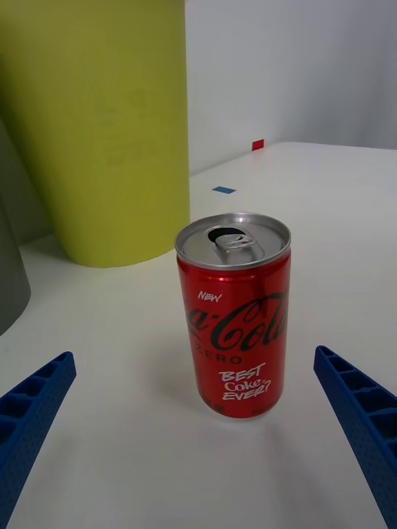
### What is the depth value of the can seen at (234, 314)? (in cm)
Looks like 13.7 cm.

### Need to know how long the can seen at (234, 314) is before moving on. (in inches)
Somewhere around 4.3 in.

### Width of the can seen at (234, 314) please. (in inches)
Something like 1.9 in.

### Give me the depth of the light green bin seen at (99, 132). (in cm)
About 26.6 cm.

